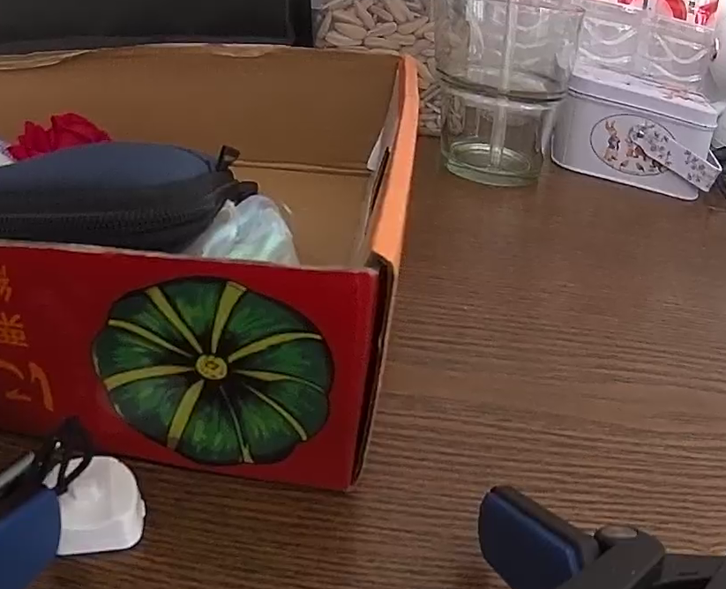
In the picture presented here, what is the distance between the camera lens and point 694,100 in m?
0.372

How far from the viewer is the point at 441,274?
0.914 ft

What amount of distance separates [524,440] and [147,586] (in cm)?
11.9

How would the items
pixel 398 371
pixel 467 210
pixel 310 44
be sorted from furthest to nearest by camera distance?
pixel 310 44, pixel 467 210, pixel 398 371

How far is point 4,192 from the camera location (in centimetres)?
14.4

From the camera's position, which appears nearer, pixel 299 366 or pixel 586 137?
pixel 299 366

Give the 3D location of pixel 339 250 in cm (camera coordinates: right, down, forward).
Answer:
(-1.0, -1.9, 28.9)

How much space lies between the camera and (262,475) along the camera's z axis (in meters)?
0.171

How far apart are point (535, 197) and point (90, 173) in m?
0.270

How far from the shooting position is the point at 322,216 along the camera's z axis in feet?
1.038

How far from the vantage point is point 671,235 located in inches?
13.35

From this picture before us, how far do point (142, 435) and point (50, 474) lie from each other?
28 mm

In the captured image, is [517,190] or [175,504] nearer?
[175,504]

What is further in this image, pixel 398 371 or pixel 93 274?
pixel 398 371

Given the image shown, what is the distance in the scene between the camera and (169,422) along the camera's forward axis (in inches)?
6.38

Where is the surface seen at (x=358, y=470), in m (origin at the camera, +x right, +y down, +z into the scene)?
(-0.001, 0.046, 0.168)

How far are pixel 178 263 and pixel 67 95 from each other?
272mm

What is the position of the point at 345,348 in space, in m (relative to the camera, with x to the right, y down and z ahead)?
(-0.004, 0.012, 0.144)

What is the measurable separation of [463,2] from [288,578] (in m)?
0.292

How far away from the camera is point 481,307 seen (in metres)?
0.259

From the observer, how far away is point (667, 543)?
0.165 meters

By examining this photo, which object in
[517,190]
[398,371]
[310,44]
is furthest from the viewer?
[310,44]

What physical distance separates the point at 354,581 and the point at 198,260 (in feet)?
0.280
